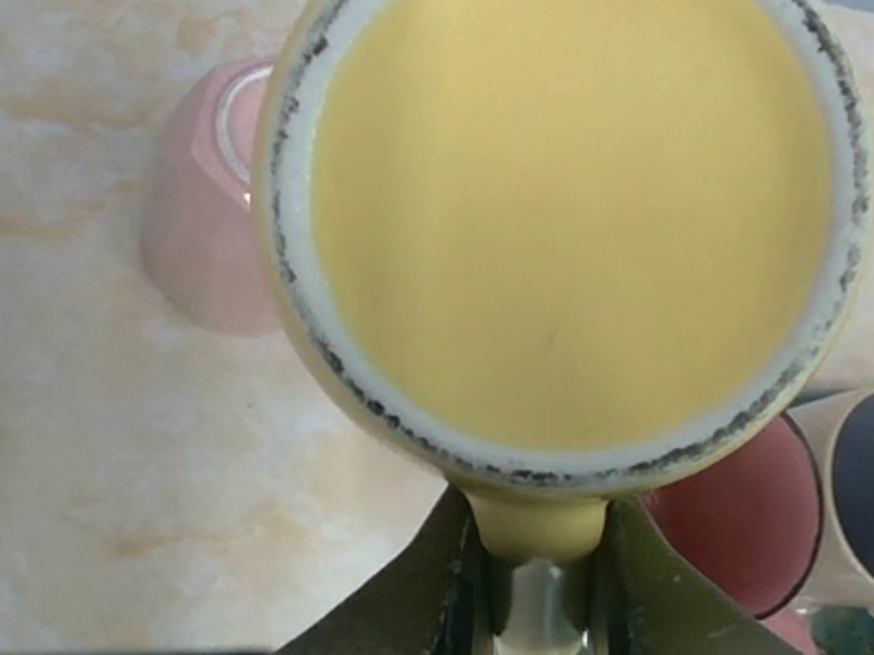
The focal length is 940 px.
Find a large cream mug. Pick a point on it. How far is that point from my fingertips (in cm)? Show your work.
Where the fingertips would meet: pixel (543, 495), depth ~ 14.9 cm
Large cream mug: pixel (538, 490), depth ~ 9.1 cm
Ahead = object depth - fingertip depth = 9.1 - 14.9 = -5.8 cm
Right of the fingertips ~ -0.1 cm
Down from the fingertips ~ -0.8 cm
Straight-line distance = sqrt(ahead**2 + right**2 + down**2) = sqrt((-5.8)**2 + (-0.1)**2 + (-0.8)**2) = 5.9 cm
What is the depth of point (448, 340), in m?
0.09
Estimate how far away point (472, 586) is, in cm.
11.2
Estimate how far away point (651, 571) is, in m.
0.10
